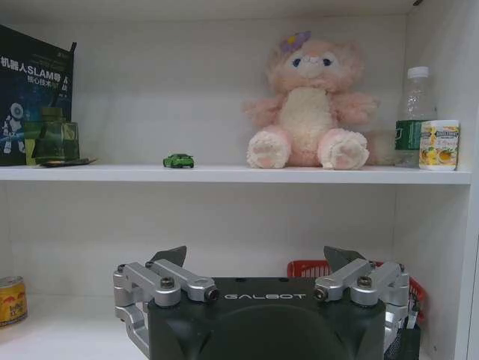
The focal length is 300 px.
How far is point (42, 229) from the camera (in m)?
0.75
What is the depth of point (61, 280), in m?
0.76
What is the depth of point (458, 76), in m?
0.47
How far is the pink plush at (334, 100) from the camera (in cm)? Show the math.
True span ≈ 20.9 cm
Edges: (263, 99), (376, 101)
Apparent span = √((376 - 263)² + (101 - 99)²) = 113 px
Depth = focal length × true span / apparent span = 300 × 20.9 / 113 = 55.5 cm
